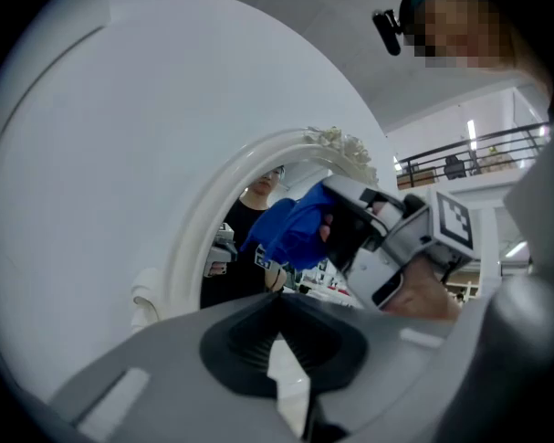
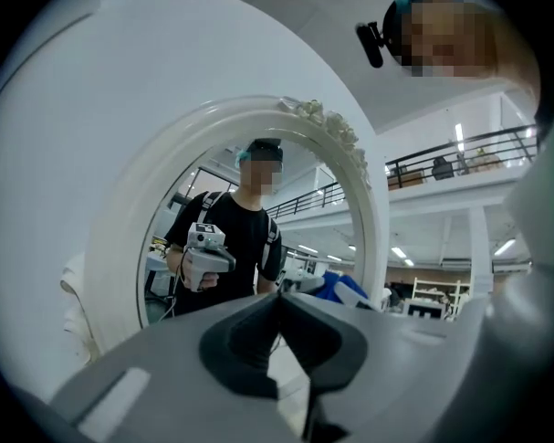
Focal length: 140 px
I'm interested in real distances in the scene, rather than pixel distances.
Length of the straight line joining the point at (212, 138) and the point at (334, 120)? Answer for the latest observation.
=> The distance is about 25.2 cm.
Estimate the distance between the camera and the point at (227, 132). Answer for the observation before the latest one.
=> Maybe 18.4 cm.
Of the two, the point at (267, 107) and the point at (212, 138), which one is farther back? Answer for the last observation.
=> Looks like the point at (267, 107).
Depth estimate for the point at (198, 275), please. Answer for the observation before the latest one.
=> The depth is 15.3 cm.
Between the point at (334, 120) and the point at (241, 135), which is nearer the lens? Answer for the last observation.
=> Going with the point at (241, 135).
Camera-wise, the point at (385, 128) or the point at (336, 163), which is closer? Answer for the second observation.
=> The nearer one is the point at (336, 163).
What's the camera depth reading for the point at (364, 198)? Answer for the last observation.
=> I'd estimate 34.1 cm.
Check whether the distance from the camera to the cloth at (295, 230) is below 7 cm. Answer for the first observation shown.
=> no
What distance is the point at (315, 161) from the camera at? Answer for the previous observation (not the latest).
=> Around 30.1 cm.
